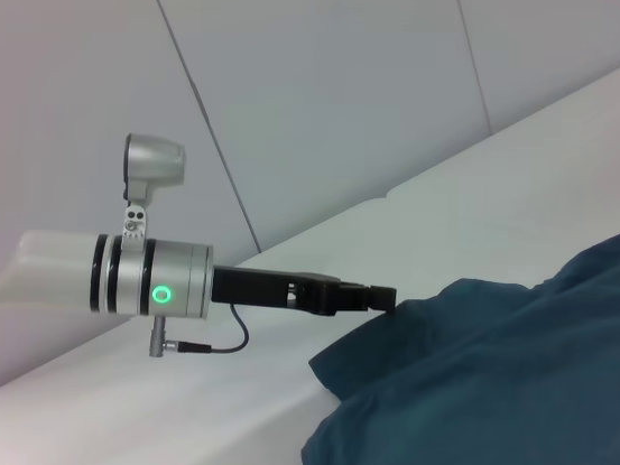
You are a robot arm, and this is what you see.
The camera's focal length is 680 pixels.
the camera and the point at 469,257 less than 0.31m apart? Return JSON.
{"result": false}
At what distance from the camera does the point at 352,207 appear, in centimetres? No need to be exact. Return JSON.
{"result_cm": 93}
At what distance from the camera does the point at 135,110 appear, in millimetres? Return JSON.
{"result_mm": 811}
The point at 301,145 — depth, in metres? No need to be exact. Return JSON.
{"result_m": 0.91}
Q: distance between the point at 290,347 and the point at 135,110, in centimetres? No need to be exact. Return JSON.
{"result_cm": 36}
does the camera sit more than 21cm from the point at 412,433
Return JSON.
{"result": true}
